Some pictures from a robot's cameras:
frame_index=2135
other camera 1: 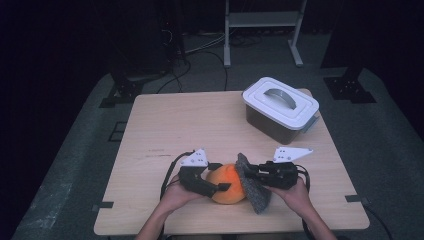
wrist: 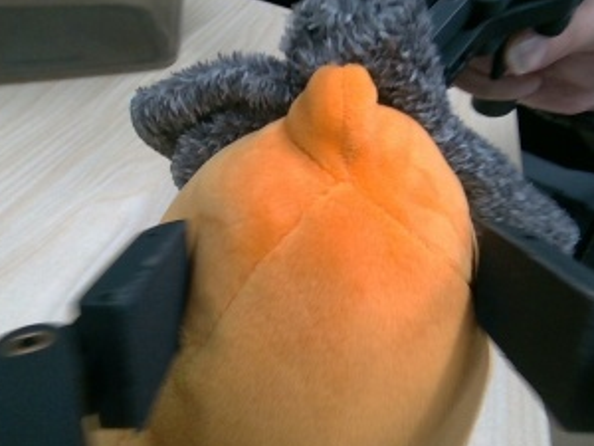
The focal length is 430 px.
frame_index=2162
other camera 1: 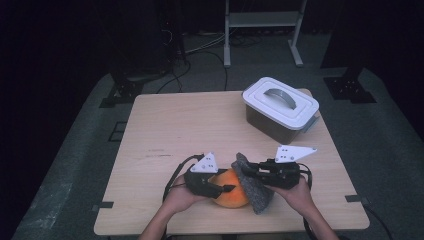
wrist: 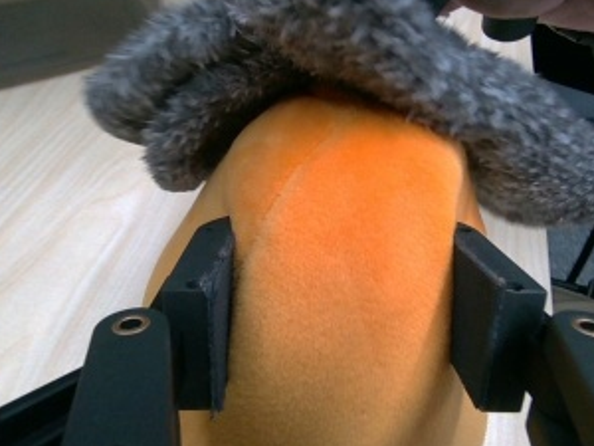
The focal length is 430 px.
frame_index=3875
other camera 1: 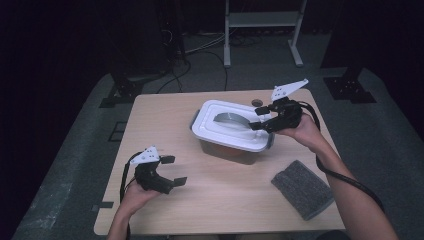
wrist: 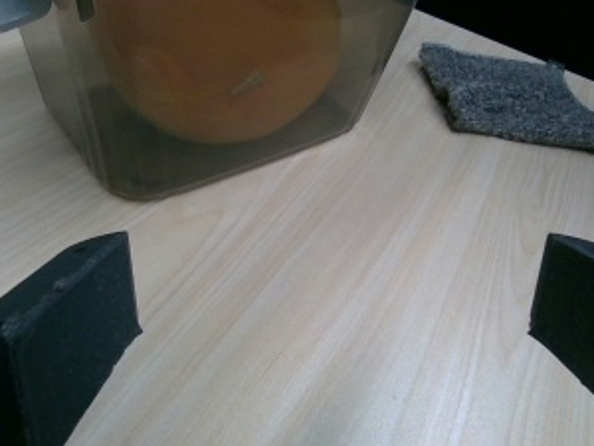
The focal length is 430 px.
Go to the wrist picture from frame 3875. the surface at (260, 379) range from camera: 182 mm
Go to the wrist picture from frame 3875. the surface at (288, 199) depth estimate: 262 mm
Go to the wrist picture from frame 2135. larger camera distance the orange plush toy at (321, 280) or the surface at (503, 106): the surface at (503, 106)
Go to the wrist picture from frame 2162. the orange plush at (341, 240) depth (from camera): 80 mm
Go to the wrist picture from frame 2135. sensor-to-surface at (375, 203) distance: 86 mm
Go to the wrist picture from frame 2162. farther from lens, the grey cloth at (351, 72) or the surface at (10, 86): the surface at (10, 86)
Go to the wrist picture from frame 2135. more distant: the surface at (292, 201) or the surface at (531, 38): the surface at (531, 38)
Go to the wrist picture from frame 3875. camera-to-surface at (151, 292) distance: 200 mm
